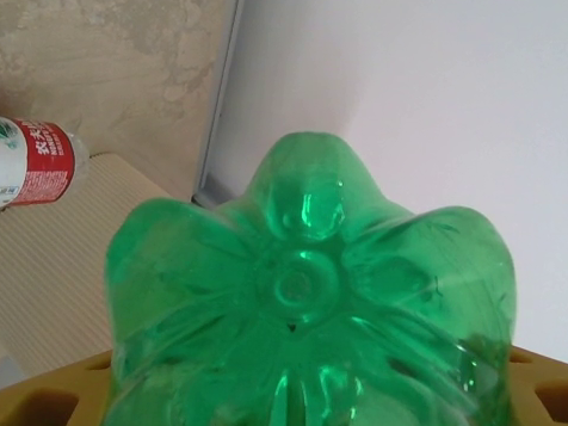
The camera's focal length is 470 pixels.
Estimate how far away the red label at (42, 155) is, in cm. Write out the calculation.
True size ≈ 5.6 cm
Edge pixels: (42, 202), (43, 123)
Size in pixels = sqrt((43 - 42)^2 + (202 - 123)^2) = 79 px
Depth = focal length * true size / size in pixels = 470 * 5.6 / 79 = 33.3 cm
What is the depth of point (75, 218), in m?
0.43
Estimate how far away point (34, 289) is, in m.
0.39
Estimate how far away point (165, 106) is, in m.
0.53
